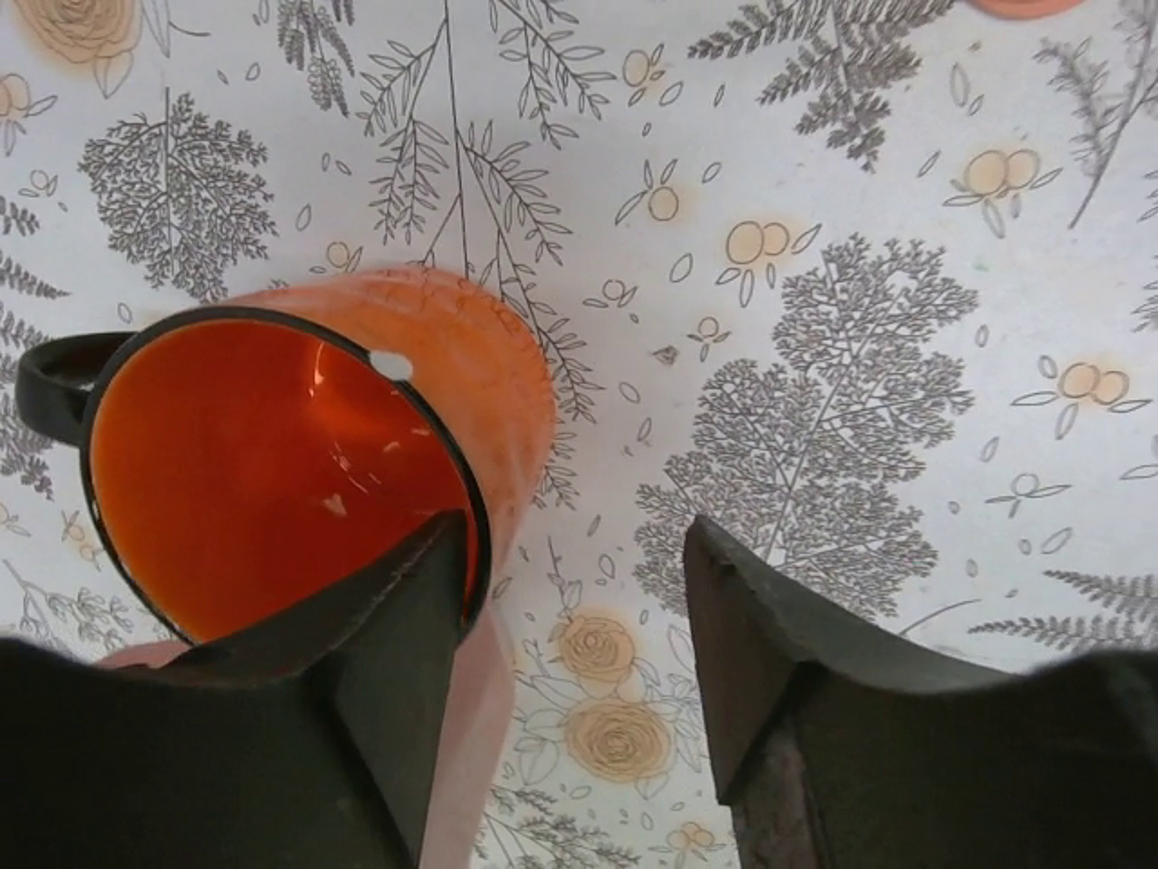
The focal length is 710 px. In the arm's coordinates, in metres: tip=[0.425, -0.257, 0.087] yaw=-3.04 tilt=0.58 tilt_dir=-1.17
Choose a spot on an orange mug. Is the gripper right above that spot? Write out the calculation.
Orange mug: at (266, 435)
Where the gripper would land: (618, 435)
Offset right in the image ≈ -0.095 m
Offset up in the image ≈ 0.004 m
Image right, in the arm's axes = (cos(yaw), sin(yaw)) = (cos(-3.04), sin(-3.04)) = (-0.995, -0.101)
Image up, in the arm's axes = (-sin(yaw), cos(yaw)) = (0.101, -0.995)
Move = offset right · image right + offset up · image up = -0.095 · (-0.995, -0.101) + 0.004 · (0.101, -0.995) = (0.095, 0.006) m
Target = tip + move = (0.425, -0.257) + (0.095, 0.006) = (0.520, -0.251) m
Length of the move = √(0.095² + 0.006²) = 0.095 m
Lined up (within 0.02 m)? 0.095 ≥ 0.02, so no
